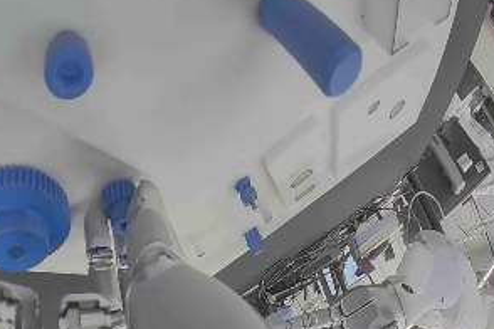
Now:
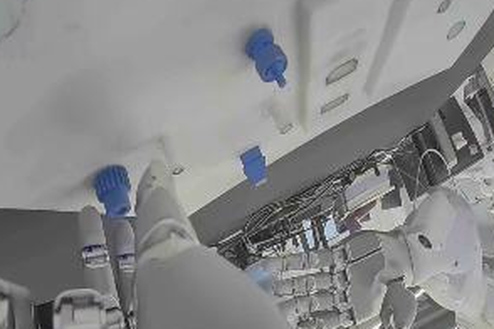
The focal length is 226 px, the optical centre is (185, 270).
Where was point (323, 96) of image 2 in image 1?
[293, 192]
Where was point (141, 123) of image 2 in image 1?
[178, 231]
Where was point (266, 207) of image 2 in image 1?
[278, 262]
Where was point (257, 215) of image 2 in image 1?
[272, 270]
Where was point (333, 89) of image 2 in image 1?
[300, 187]
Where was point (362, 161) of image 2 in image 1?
[363, 210]
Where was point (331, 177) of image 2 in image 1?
[336, 228]
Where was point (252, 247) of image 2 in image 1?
[271, 298]
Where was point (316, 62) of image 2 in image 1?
[280, 181]
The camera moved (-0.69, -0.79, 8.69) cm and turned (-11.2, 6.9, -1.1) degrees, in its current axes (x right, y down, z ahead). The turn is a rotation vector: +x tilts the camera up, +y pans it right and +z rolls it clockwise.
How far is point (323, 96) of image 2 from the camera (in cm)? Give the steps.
Same point in image 1: (293, 192)
Lens distortion: too large to triangulate
Estimated depth ≈ 11.9 cm
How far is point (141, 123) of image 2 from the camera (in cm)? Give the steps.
Same point in image 1: (178, 231)
Lens distortion: too large to triangulate
Estimated depth ≈ 10.1 cm
